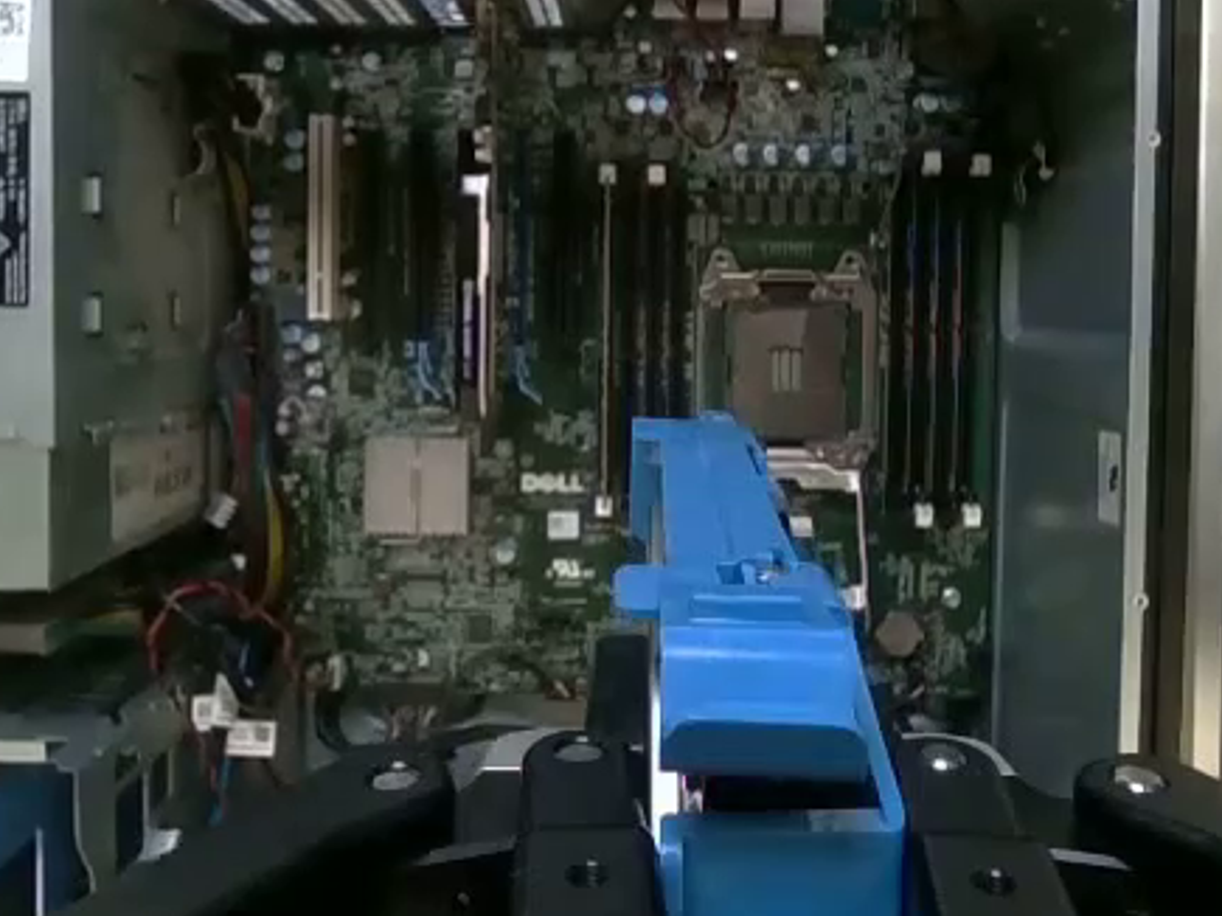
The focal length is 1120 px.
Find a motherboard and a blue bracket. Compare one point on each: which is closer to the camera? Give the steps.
Motherboard: at (529, 243), depth ≈ 48.2 cm
Blue bracket: at (759, 661), depth ≈ 11.3 cm
Comparison: 11.3 < 48.2
Closer to the camera: blue bracket
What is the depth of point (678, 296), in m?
0.482
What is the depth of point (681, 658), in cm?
11.4
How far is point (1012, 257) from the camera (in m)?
0.479
